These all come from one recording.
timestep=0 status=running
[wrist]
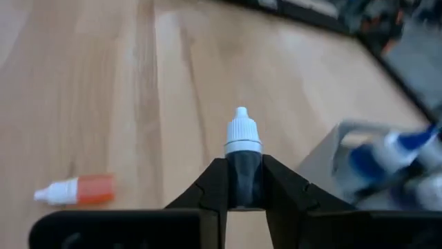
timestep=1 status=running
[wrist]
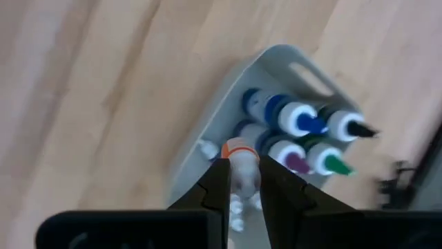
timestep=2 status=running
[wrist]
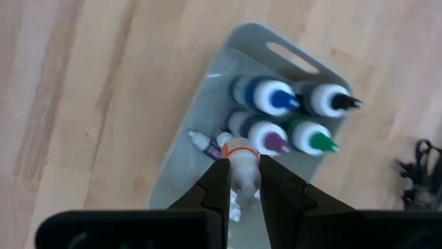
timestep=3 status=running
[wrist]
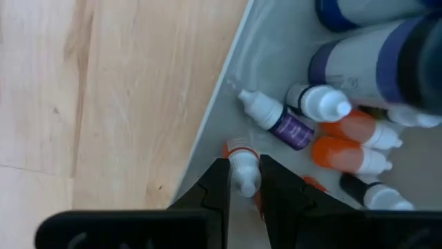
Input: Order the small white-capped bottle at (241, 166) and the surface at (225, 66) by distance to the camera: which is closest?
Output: small white-capped bottle at (241, 166)
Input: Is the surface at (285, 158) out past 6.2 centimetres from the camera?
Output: Yes.
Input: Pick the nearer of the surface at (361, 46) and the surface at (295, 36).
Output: surface at (361, 46)
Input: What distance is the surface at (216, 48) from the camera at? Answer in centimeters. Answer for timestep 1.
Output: 24.6
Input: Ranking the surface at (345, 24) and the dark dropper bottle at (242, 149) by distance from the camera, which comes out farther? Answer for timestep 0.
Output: surface at (345, 24)
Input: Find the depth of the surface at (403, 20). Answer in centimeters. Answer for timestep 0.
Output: 223.8
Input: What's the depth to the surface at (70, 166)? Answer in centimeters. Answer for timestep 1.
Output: 22.8
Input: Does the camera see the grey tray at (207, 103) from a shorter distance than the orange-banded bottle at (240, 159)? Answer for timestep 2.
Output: No.
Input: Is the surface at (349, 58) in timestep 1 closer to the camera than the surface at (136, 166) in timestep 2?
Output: No.
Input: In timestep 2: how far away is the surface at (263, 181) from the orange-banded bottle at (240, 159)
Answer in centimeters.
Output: 1.5
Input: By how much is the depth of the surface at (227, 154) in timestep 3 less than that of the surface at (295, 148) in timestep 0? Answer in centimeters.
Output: 16.9
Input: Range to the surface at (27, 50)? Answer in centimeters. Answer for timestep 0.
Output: 22.2
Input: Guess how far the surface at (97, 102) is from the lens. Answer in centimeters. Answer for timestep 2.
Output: 24.1
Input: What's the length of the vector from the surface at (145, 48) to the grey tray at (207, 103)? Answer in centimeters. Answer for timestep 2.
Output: 9.0
